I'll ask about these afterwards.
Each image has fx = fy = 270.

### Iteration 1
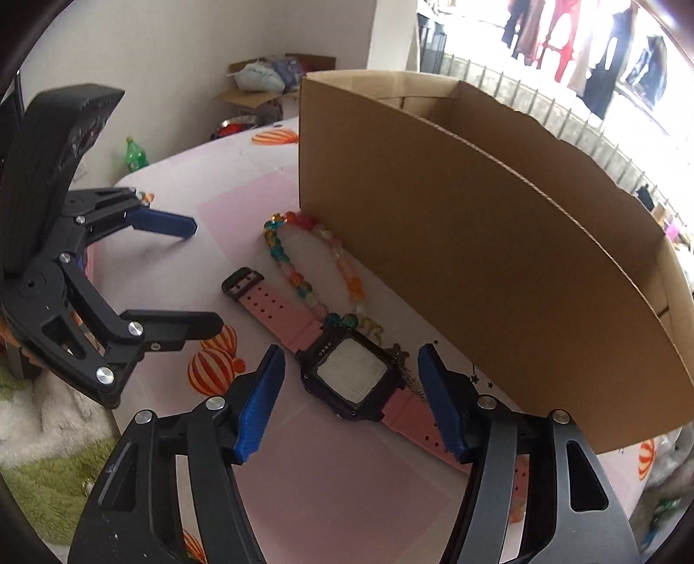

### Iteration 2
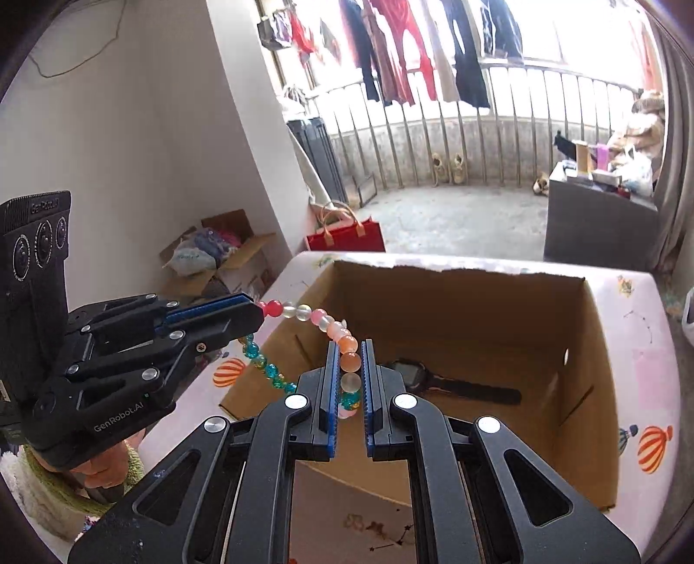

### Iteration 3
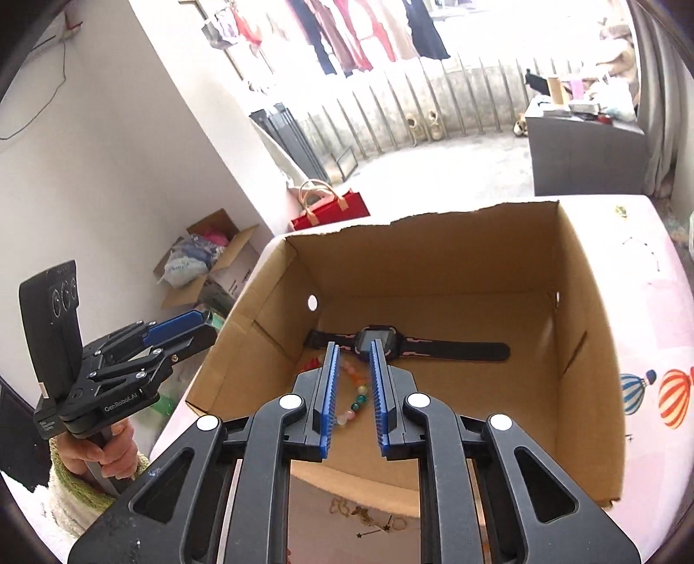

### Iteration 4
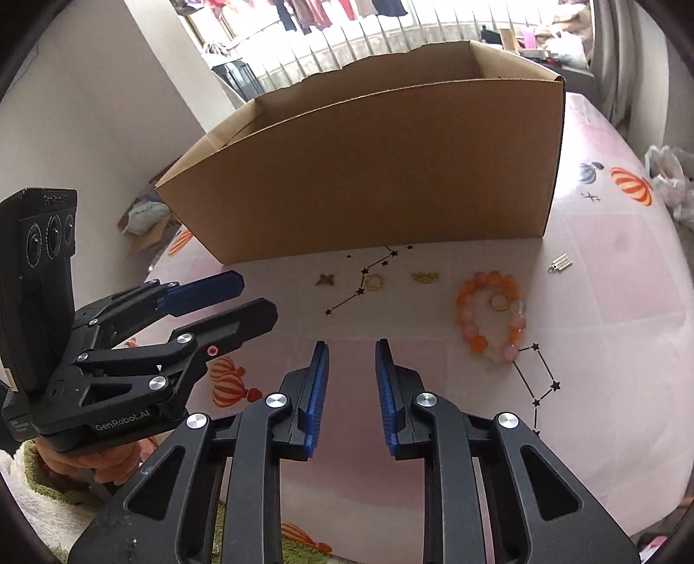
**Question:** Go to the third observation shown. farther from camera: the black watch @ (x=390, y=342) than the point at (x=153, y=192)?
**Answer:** no

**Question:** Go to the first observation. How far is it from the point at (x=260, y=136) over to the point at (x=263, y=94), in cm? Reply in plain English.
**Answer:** Just about 72.6 cm.

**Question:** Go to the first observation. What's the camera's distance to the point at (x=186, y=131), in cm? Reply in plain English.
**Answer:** About 97.3 cm from the camera.

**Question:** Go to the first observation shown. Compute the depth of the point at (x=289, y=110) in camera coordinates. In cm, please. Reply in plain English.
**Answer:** 85.3 cm.

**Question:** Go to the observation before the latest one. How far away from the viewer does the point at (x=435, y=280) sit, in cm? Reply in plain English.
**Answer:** 27.1 cm from the camera.

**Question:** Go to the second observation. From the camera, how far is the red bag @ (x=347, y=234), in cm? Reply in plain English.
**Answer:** It's 118.0 cm away.

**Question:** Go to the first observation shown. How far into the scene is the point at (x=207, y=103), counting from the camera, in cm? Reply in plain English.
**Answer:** 94.5 cm from the camera.

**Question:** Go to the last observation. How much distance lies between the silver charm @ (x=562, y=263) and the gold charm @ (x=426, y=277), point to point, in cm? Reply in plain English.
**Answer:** About 9.6 cm apart.

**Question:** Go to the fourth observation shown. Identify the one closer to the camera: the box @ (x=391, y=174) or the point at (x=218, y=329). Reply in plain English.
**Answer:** The point at (x=218, y=329) sits closer.

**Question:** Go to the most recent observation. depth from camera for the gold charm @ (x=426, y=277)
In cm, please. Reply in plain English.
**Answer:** 16.7 cm from the camera.

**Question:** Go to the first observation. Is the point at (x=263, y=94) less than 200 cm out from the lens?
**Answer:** yes

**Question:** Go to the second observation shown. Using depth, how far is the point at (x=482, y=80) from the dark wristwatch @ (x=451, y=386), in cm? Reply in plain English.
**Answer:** It comes to 154.9 cm.

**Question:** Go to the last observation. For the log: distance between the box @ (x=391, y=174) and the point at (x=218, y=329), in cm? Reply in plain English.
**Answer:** I'd say 11.4 cm.

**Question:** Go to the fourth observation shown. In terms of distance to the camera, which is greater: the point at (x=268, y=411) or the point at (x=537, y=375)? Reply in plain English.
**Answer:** The point at (x=537, y=375) lies farther out.

